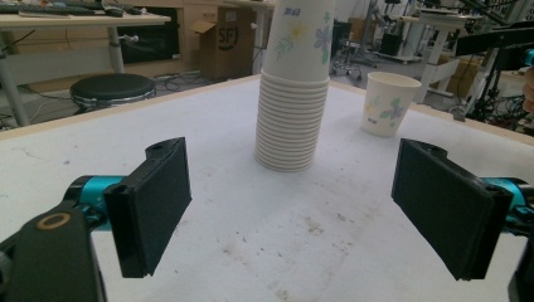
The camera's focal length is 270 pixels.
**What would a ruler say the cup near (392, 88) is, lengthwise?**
98 mm

